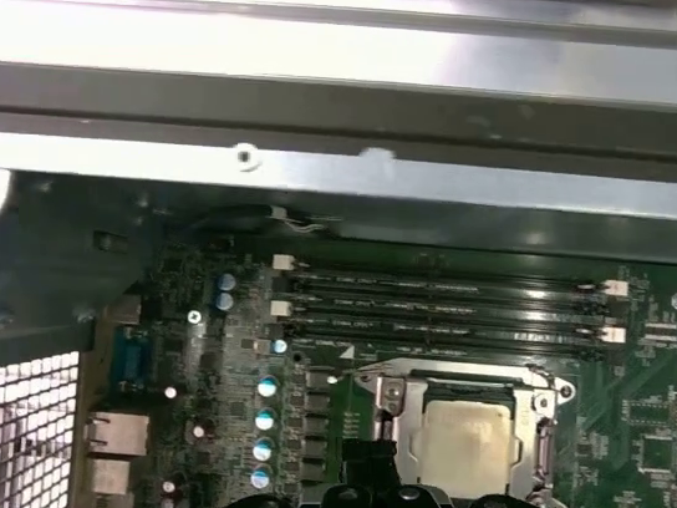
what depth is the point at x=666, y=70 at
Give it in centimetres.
26.7
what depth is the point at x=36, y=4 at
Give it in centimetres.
26.6
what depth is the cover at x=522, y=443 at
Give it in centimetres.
22.0
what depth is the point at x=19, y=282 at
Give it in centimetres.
11.9
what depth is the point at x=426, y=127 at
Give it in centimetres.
8.5
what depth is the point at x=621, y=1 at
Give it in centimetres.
26.8
